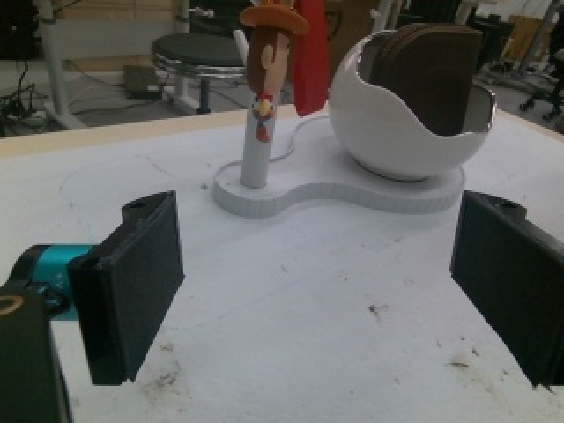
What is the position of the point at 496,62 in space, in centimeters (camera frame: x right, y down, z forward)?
(240.8, -167.6, 425.3)

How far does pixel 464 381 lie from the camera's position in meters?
0.19

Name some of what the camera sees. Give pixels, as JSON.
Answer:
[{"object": "bowl", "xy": [409, 106]}]

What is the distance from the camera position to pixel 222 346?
18.2 centimetres

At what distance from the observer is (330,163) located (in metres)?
0.34

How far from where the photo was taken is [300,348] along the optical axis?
7.45 inches

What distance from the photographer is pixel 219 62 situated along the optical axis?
1040mm

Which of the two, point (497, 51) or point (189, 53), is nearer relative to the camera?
point (189, 53)

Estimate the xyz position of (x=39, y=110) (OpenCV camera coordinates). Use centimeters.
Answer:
(-106.7, -44.7, 166.6)

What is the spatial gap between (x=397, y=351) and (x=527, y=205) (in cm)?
25.7

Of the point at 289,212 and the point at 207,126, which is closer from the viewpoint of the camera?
the point at 289,212

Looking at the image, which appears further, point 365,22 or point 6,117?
point 365,22

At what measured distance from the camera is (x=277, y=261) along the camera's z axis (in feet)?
0.78

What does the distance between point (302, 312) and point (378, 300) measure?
4.9 cm

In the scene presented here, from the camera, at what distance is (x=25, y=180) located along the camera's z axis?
264mm

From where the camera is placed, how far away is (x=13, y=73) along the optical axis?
1.98 metres

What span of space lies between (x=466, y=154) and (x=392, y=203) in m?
0.07

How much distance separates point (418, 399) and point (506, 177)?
326 millimetres
